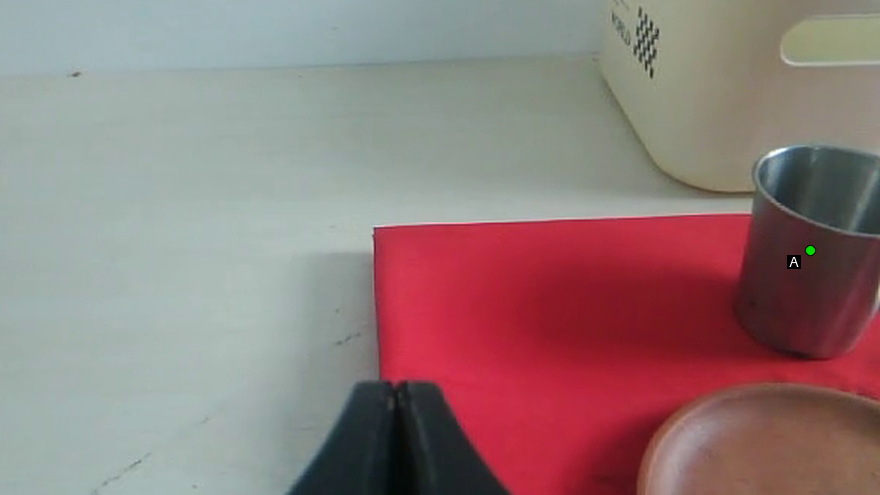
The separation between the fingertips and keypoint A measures 262 millimetres.
